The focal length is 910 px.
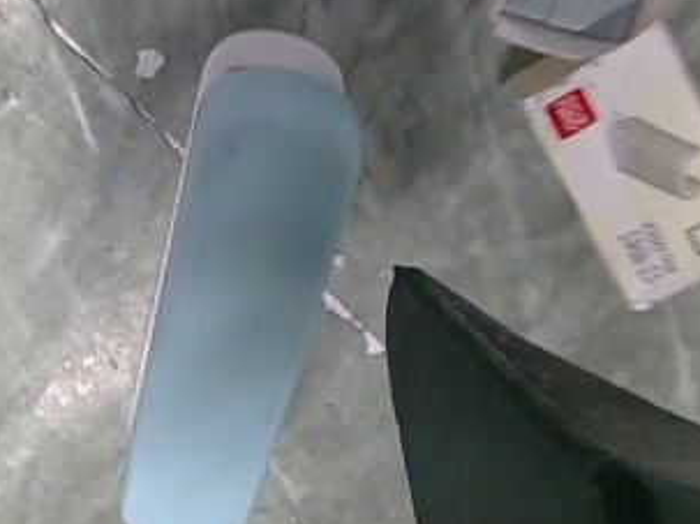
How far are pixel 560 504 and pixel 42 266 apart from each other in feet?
0.486

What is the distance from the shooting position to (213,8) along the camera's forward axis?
7.17 inches

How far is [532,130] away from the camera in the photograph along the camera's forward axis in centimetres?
20.2

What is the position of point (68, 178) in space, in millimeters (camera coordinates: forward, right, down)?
(193, -62, -18)

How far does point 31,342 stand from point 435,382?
121 millimetres

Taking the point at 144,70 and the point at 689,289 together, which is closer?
the point at 144,70

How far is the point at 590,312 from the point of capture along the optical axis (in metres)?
0.222

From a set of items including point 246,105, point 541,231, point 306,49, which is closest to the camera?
point 246,105

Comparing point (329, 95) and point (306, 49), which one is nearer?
point (329, 95)

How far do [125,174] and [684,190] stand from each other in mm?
116

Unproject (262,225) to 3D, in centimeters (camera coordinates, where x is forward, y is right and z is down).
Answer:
(15.0, -1.5, -0.6)

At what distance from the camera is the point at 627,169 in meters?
0.190

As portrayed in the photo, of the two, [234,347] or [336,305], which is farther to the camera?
[336,305]

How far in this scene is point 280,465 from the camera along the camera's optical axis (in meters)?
0.230

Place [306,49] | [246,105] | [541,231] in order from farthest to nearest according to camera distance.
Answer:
[541,231], [306,49], [246,105]

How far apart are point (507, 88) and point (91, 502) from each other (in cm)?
14.2

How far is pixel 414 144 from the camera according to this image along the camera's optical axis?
0.200 m

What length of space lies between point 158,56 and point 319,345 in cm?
7.8

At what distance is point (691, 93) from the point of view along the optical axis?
186 mm

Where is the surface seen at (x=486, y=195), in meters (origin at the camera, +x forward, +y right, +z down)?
(0.207, 0.029, -0.015)

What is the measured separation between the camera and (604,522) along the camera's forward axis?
74 mm

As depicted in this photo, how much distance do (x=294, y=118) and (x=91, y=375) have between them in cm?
10.1

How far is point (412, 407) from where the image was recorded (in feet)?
0.446
